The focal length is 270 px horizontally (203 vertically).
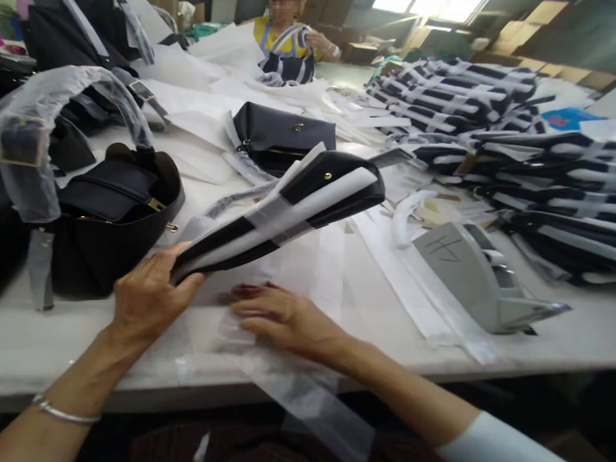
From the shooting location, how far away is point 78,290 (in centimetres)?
29.6

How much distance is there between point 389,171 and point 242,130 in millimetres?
446

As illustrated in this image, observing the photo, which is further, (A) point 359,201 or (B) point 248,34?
(B) point 248,34

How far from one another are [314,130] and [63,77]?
585mm

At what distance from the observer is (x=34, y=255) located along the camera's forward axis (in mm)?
224

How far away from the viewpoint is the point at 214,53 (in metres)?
0.73

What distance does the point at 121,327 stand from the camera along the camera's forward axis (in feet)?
0.84

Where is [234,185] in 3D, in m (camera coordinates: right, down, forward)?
(-0.159, -0.131, 0.557)

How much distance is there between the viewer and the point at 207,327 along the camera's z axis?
1.148 feet

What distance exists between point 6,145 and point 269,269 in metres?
0.39

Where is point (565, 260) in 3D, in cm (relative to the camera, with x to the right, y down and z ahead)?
(48.3, 6.5, 68.3)

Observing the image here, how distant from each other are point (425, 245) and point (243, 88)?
31.02 inches

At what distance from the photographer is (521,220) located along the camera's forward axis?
72.2cm

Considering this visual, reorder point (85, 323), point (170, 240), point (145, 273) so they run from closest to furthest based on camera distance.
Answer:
point (145, 273) < point (85, 323) < point (170, 240)

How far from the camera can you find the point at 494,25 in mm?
6601

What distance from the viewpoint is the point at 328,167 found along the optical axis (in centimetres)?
28.5

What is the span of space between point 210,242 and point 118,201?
152 mm

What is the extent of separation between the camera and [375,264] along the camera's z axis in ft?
1.76

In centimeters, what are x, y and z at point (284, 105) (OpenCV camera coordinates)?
(-7.1, -56.0, 84.3)

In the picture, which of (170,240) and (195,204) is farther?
(195,204)

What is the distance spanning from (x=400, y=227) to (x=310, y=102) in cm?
74.0

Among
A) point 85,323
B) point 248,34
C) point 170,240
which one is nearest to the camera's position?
point 85,323

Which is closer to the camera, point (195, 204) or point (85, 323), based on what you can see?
point (85, 323)
